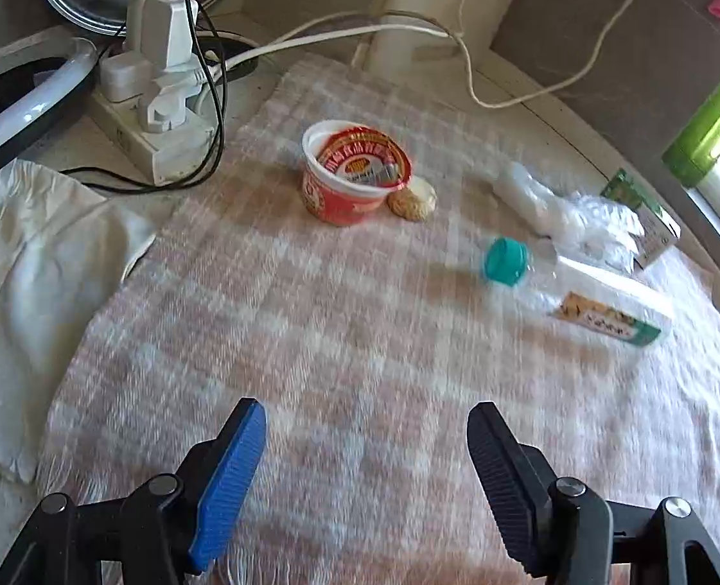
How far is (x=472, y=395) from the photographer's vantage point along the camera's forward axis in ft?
0.79

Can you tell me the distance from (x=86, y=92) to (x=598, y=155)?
0.63m

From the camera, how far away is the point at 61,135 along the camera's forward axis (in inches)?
10.26

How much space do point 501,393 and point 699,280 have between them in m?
0.47

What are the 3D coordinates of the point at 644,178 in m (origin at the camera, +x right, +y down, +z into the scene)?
(0.413, -0.174, 0.459)

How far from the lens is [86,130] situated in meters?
0.27

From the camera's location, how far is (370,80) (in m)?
0.40

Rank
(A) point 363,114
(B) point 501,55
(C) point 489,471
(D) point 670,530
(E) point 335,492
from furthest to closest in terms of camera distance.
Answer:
(B) point 501,55 → (A) point 363,114 → (E) point 335,492 → (C) point 489,471 → (D) point 670,530

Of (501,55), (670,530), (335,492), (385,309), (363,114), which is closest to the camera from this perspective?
(670,530)

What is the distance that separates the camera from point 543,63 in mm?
484

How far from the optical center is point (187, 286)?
222 millimetres

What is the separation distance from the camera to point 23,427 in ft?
0.52

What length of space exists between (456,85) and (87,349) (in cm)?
52.0

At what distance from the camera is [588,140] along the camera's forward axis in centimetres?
49.2

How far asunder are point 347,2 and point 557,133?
0.37 metres

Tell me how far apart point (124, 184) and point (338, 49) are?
27.7 cm

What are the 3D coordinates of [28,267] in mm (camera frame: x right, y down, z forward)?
(-226, -22, 203)

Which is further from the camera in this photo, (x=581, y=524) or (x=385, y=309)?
(x=385, y=309)

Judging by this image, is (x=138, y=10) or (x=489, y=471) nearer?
(x=489, y=471)

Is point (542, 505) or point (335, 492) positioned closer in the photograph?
point (542, 505)

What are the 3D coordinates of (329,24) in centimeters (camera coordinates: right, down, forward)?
(-3.4, -30.7, 38.0)

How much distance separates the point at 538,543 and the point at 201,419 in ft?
0.56

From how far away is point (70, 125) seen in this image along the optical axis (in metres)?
0.27
